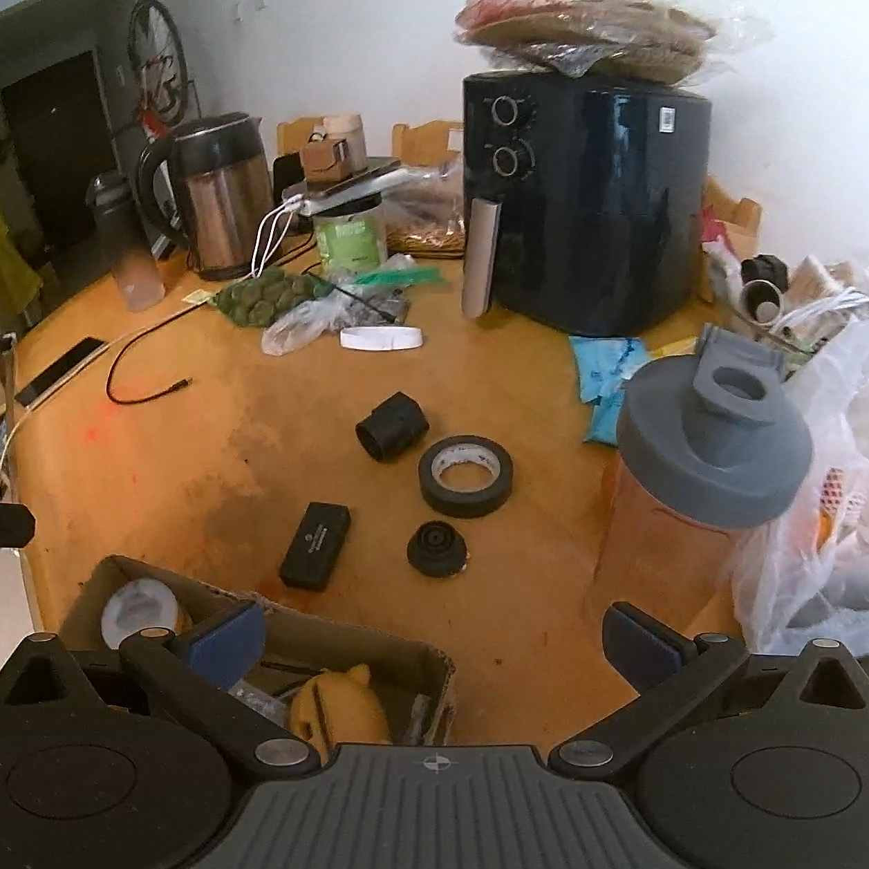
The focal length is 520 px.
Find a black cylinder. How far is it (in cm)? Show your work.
Pixel: (394, 426)
Edges: (365, 448), (419, 406)
Size in the image = √((419 - 365)² + (448 - 406)²) = 68 px
Real size ≈ 5.6 cm
Distance from the camera = focal length × real size / size in the image = 520 × 5.6 / 68 = 42.8 cm
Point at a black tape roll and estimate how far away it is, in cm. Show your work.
Pixel: (460, 503)
Edges: (419, 476), (512, 476)
Size in the image = 512 - 419 = 93 px
Real size ≈ 7.1 cm
Distance from the camera = focal length × real size / size in the image = 520 × 7.1 / 93 = 39.7 cm
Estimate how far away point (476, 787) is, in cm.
4.9
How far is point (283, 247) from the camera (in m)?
0.79
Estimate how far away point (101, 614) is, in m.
0.28
